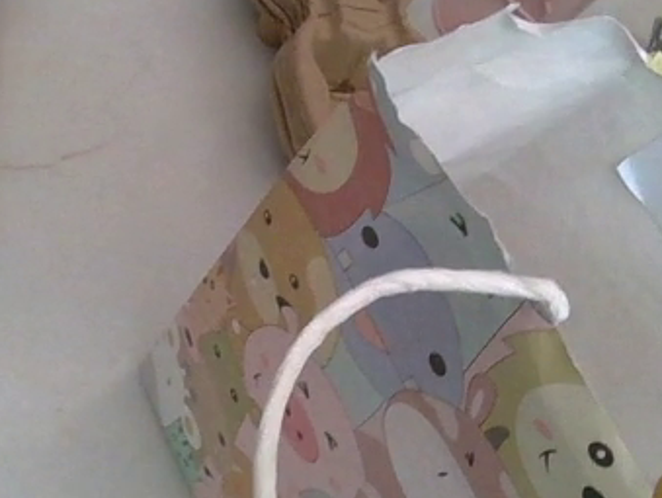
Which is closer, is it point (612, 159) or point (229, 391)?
point (612, 159)

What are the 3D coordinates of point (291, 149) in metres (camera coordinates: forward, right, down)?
(0.430, -0.022, -0.056)

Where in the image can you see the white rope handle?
(268, 463)

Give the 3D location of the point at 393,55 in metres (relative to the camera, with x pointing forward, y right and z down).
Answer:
(0.187, 0.015, -0.047)

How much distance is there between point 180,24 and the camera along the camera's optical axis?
487mm

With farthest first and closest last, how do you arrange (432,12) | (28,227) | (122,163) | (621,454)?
(432,12) > (122,163) > (28,227) > (621,454)

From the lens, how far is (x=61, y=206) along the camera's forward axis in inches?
15.91

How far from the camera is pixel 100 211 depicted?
41.3 centimetres

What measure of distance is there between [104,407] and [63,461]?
3.2cm

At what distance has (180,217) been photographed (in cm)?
43.3

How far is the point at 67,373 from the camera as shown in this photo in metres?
0.373

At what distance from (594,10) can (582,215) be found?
0.515m

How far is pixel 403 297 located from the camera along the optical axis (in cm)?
19.5

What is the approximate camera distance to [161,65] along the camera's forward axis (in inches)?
18.43

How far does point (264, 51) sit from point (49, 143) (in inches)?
6.44

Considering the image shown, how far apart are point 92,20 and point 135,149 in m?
0.090

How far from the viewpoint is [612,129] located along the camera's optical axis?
0.249 meters

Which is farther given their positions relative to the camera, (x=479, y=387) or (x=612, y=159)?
(x=612, y=159)
